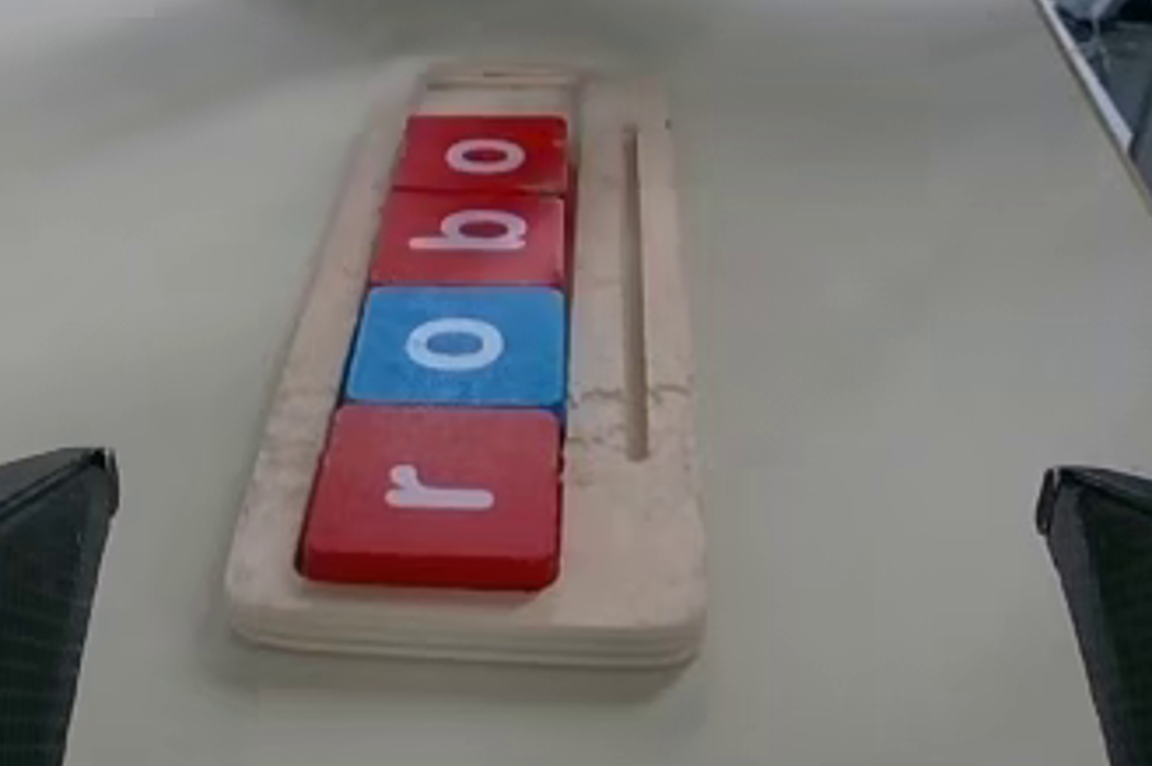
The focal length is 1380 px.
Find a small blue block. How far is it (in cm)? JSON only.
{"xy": [488, 344], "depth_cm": 20.7}
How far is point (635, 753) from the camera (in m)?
0.163
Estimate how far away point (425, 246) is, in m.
0.231
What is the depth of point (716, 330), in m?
0.229
